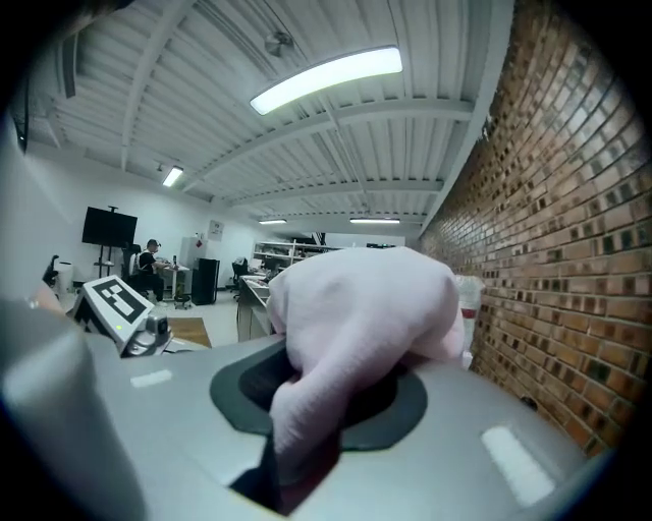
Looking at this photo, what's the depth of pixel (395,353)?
6.1 cm

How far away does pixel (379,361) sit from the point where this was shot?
6.0 cm

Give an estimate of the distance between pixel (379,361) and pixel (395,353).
0.9 cm

